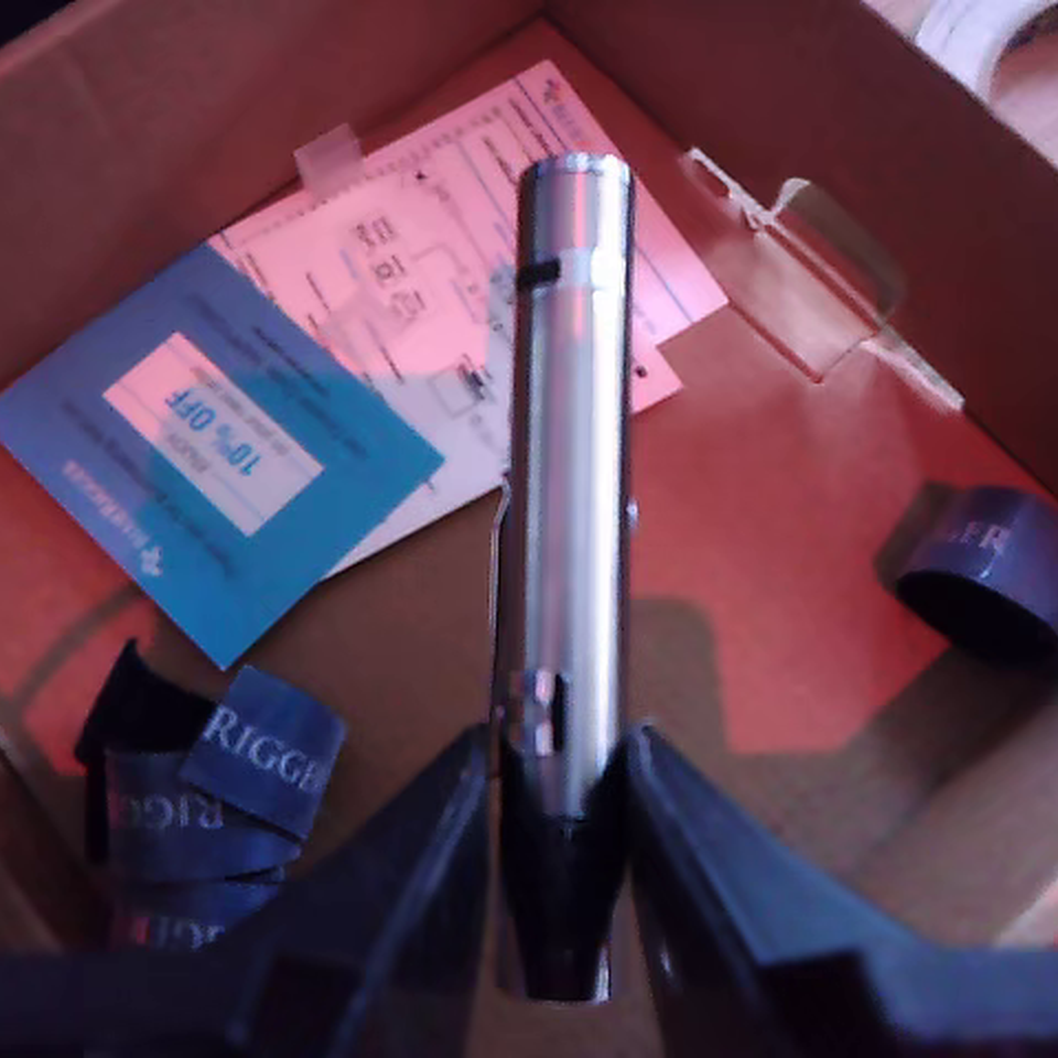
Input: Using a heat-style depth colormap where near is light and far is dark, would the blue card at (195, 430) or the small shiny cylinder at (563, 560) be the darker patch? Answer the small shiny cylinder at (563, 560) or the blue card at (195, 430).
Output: the blue card
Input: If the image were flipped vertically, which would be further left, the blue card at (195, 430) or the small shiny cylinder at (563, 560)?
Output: the blue card
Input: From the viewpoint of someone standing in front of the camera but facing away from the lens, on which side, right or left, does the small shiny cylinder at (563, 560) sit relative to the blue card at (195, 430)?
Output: right
